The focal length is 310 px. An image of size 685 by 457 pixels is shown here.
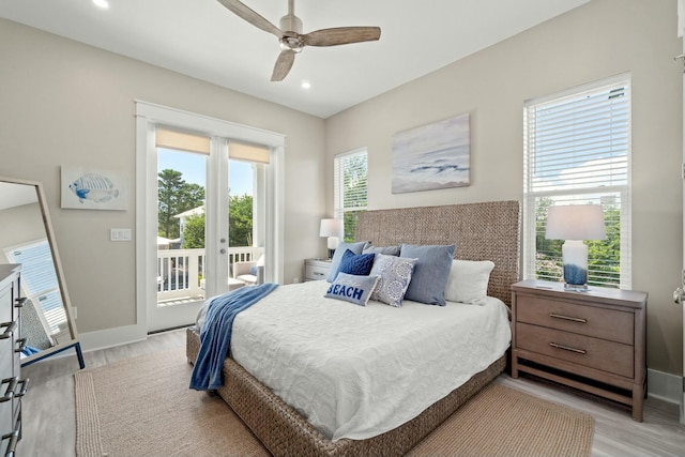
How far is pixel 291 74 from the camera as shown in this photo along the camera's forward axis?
3.52 metres

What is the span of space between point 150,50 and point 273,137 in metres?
1.64

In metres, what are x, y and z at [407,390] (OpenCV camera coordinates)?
(0.32, 0.80, 1.52)

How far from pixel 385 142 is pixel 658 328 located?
3.06m

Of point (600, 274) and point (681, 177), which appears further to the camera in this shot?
point (600, 274)

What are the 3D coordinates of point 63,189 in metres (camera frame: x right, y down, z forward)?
(-2.57, -0.36, 2.84)

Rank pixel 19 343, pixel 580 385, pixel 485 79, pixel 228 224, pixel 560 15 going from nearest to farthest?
pixel 19 343
pixel 580 385
pixel 560 15
pixel 485 79
pixel 228 224

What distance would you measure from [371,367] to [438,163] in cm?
257

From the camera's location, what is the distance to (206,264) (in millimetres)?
3773

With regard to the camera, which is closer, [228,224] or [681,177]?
[681,177]

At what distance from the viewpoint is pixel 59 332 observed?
2.60m

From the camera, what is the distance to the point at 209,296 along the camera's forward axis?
12.5 ft

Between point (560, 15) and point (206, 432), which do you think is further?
point (560, 15)

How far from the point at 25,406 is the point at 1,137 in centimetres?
217

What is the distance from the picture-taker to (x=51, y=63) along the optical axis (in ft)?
9.18

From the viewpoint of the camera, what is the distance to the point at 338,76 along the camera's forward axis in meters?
3.58

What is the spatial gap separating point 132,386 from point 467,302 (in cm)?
263

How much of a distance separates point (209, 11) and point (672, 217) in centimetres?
374

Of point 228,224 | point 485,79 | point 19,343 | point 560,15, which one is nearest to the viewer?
point 19,343

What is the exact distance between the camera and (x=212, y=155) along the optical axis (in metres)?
3.83

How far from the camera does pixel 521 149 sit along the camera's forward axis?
279cm

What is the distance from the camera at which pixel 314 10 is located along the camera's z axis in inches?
98.0

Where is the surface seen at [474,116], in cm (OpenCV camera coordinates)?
(134, -114, 312)
